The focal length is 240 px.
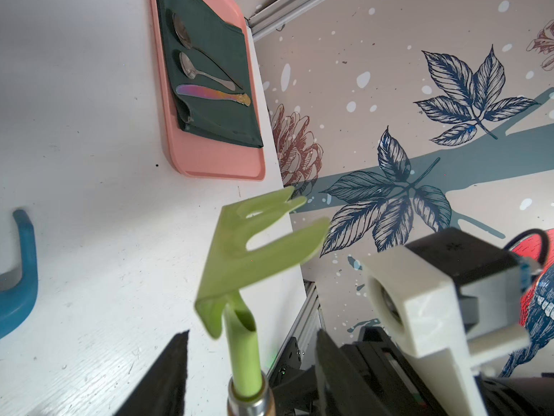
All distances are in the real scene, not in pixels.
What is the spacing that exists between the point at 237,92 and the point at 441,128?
18.09 inches

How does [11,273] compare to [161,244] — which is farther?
[161,244]

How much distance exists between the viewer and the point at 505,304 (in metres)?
0.095

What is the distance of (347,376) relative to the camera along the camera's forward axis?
0.074 meters

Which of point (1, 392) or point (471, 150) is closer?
point (1, 392)

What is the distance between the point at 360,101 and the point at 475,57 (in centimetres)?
21.9

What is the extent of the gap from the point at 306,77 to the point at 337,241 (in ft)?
1.447

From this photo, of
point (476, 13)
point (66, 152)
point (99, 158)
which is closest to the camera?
point (66, 152)

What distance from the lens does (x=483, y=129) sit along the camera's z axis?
1.817ft

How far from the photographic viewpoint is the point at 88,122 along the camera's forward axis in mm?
234

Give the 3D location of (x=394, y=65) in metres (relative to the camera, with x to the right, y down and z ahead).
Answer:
(0.266, -0.308, 0.584)

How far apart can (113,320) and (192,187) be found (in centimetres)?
19.0

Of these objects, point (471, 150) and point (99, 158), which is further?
point (471, 150)

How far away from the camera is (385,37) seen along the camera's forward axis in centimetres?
57.7

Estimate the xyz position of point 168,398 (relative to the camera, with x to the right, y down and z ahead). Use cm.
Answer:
(-3.4, 5.5, 7.2)

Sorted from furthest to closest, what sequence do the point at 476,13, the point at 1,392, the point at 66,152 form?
the point at 476,13 > the point at 66,152 > the point at 1,392

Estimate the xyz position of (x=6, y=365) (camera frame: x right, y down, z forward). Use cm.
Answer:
(-20.4, 11.1, 16.3)

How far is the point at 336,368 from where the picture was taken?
77 mm

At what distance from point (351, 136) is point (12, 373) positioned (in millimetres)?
693

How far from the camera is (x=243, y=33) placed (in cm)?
54.3

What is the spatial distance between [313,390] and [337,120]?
0.618 meters

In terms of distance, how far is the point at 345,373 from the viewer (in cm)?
7.5

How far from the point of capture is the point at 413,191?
63.2 centimetres
